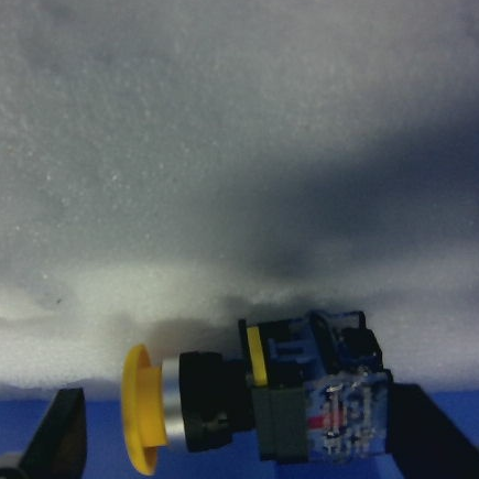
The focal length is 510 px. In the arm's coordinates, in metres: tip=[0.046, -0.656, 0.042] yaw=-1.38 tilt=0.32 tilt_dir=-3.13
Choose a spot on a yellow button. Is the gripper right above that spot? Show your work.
Yellow button: at (259, 406)
Where the gripper would land: (234, 399)
Error right in the picture ~ 0.007 m
Error up in the picture ~ 0.008 m
Picture right, in the arm's axes = (cos(yaw), sin(yaw)) = (cos(-1.38), sin(-1.38)) = (0.190, -0.982)
Picture up, in the arm's axes = (-sin(yaw), cos(yaw)) = (0.982, 0.190)
Move = error right * picture right + error up * picture up = 0.007 * (0.190, -0.982) + 0.008 * (0.982, 0.190) = (0.009, -0.005) m
New position = tip + move = (0.046, -0.656) + (0.009, -0.005) = (0.055, -0.661) m
Distance to move = sqrt(0.009**2 + (-0.005)**2) = 0.010 m
Lined up (within 0.02 m)? 0.010 < 0.02, so yes
